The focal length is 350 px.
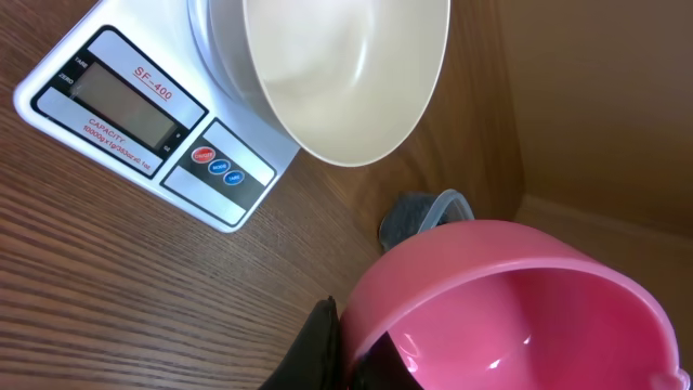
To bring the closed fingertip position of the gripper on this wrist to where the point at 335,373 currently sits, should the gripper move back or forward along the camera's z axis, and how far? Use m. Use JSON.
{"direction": "back", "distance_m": 0.023}

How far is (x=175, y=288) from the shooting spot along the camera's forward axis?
265 millimetres

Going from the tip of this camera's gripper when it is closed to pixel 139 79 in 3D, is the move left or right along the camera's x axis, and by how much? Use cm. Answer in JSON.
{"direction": "left", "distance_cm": 11.3}

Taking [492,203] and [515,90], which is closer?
[515,90]

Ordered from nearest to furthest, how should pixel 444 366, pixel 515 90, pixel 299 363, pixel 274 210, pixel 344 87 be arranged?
1. pixel 299 363
2. pixel 444 366
3. pixel 344 87
4. pixel 274 210
5. pixel 515 90

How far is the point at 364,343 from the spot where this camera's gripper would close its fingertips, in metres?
0.027

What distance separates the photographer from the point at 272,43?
22.7 cm

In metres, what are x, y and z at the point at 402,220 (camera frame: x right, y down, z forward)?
(0.067, 0.030, 0.427)

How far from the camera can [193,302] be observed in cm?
27.9

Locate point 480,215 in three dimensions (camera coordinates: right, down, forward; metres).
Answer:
(0.270, 0.039, 0.713)

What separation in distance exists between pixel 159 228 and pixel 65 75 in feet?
0.360

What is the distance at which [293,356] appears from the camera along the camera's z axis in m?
0.064

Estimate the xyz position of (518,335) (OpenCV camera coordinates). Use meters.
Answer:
(0.052, 0.043, 0.107)

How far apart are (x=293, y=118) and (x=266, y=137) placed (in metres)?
0.029

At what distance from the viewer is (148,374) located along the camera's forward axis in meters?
0.268

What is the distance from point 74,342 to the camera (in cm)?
22.3

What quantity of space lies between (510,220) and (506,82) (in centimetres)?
39.4

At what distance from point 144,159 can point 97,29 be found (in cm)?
7.0

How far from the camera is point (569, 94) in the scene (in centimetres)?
58.3

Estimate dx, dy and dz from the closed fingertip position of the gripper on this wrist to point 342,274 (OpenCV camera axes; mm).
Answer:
(-5, 60, 324)

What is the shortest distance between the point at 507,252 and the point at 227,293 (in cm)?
27.7

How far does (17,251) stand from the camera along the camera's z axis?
0.622 feet

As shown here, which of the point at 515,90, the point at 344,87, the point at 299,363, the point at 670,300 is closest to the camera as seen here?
the point at 299,363

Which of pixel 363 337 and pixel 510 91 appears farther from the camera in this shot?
pixel 510 91

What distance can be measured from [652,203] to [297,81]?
0.785 meters

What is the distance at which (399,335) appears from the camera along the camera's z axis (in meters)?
0.102

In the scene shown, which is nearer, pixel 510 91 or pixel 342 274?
pixel 342 274
